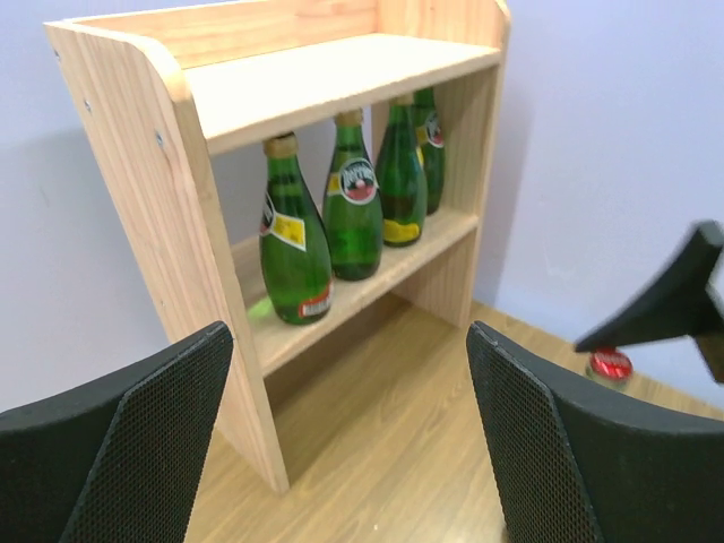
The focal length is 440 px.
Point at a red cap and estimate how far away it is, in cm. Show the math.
Location: (612, 364)
Edges: (610, 348), (610, 379)
Apparent span = 379 - 348 = 31 px
True span ~ 2.2 cm
Distance from the camera = focal length * true span / apparent span = 440 * 2.2 / 31 = 31.2 cm
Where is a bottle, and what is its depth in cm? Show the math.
Location: (292, 238)
Edges: (260, 234), (321, 224)
Apparent span = sqrt((321 - 260)**2 + (234 - 224)**2) = 62 px
True span ~ 5.5 cm
Distance from the camera = focal length * true span / apparent span = 440 * 5.5 / 62 = 39.0 cm
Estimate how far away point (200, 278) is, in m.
0.359
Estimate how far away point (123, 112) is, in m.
0.314
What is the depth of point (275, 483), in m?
0.511
